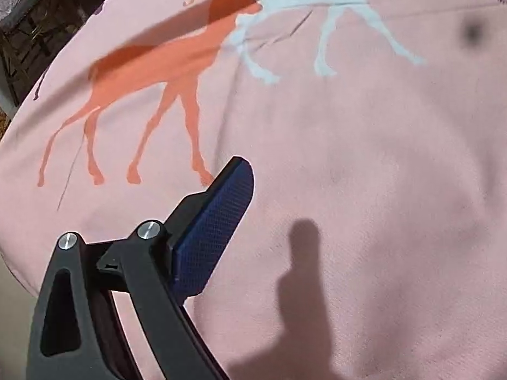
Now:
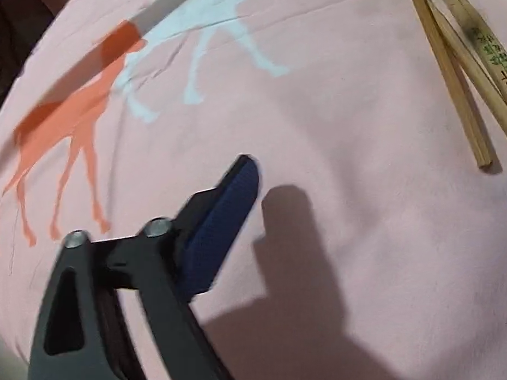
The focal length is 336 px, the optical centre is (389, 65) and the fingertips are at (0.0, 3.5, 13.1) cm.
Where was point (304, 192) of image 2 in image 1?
[443, 176]
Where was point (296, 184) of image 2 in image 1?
[435, 168]
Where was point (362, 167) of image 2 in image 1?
[498, 160]
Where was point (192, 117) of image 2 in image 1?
[324, 89]
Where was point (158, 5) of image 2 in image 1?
out of view
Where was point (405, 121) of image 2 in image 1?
out of view
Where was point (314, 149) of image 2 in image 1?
[455, 139]
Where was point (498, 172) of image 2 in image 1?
out of view
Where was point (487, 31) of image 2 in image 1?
out of view
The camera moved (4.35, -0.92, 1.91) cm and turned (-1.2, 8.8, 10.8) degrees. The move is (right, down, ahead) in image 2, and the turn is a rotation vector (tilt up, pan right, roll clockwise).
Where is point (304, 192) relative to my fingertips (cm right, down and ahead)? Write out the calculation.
In image 1: (443, 176)
Lens distortion: too large to triangulate
Estimated depth: about 12.0 cm
Right of the camera: about -3.3 cm
Down from the camera: about 4.9 cm
From the fingertips = (right, down, depth) - fingertips = (-3.3, 4.9, 12.0) - (0.0, 3.5, 13.1) = (-3.3, 1.4, -1.1) cm
Between the fingers? maybe
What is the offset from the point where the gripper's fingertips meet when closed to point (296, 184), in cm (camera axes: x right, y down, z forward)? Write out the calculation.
In image 1: (435, 168)
Lens distortion: too large to triangulate
Estimated depth: about 12.3 cm
Right of the camera: about -3.7 cm
Down from the camera: about 4.7 cm
From the fingertips = (right, down, depth) - fingertips = (-3.7, 4.7, 12.3) - (0.0, 3.5, 13.1) = (-3.7, 1.2, -0.8) cm
Between the fingers? maybe
